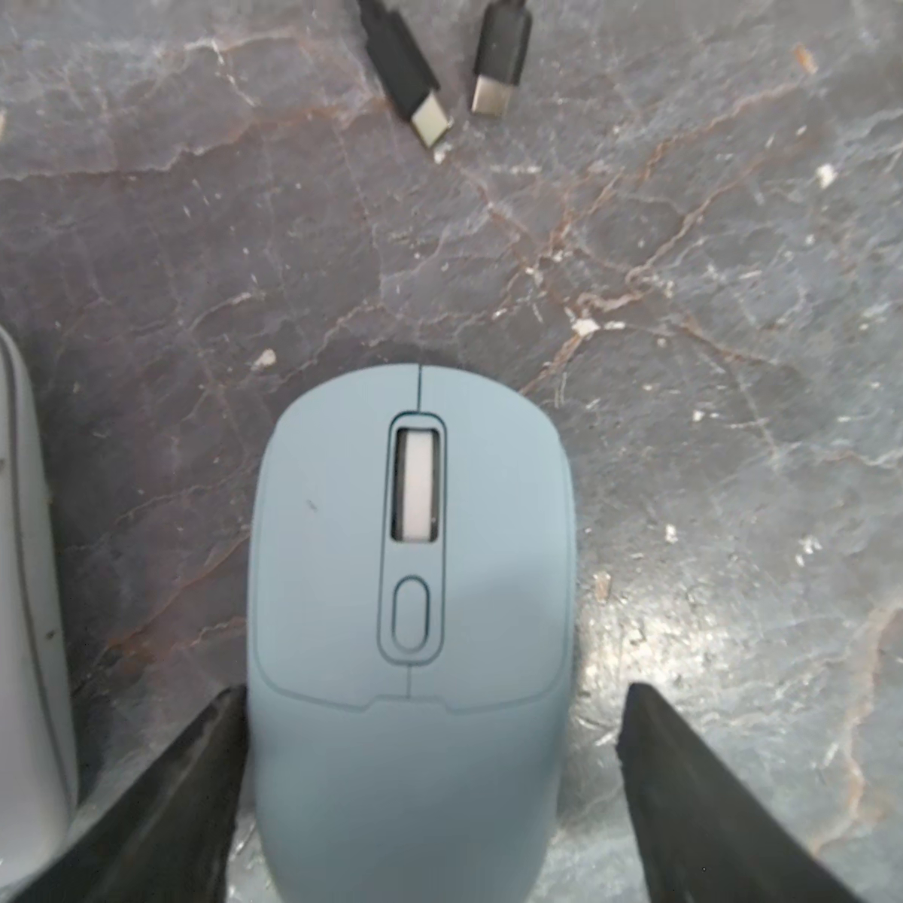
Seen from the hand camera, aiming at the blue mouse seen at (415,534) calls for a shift up.
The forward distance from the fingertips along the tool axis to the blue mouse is 0.8 cm.
